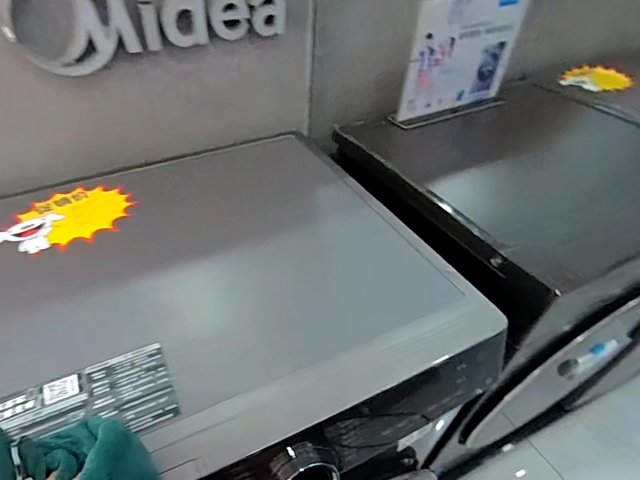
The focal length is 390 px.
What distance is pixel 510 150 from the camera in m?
1.407

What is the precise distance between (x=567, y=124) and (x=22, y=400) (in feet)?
4.354

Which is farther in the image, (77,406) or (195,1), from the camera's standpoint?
(195,1)

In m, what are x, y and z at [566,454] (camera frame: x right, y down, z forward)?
(1.050, 0.929, 1.734)

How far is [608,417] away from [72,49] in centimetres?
203.1

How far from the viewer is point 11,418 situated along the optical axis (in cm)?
33.8

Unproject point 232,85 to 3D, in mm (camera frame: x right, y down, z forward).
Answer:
(-174, -292, 772)

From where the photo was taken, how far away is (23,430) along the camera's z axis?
1.091ft

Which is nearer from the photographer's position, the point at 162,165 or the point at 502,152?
the point at 162,165

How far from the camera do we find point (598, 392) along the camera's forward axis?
1.314 metres

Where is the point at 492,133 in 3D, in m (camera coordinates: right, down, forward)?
(0.557, -0.342, 1.407)

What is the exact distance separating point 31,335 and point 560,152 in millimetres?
1345

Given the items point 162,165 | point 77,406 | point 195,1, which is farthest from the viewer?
point 162,165

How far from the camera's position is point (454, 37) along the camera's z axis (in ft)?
2.714

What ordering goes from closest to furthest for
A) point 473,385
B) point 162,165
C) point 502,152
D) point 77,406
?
point 77,406, point 473,385, point 162,165, point 502,152

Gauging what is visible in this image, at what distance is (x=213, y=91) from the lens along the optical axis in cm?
76.1

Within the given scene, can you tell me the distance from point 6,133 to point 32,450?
0.560 metres

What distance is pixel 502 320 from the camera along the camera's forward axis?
48.2 centimetres

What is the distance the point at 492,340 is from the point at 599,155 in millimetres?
866

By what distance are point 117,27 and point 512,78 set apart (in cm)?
105.4

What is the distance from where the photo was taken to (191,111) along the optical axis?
0.763 metres

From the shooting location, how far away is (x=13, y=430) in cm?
33.0

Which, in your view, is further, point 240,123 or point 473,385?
point 240,123
